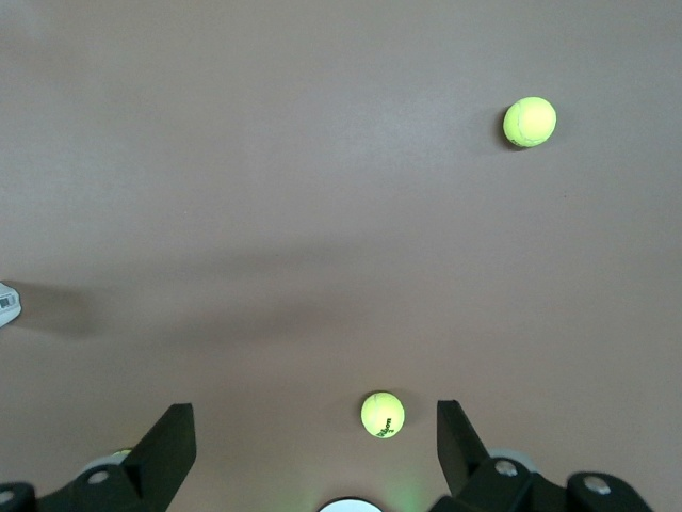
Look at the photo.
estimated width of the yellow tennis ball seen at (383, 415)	6.5 cm
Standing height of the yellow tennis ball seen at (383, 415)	5.8 cm
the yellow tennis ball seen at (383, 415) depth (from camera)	63.4 cm
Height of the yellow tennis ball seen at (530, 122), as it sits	6.2 cm
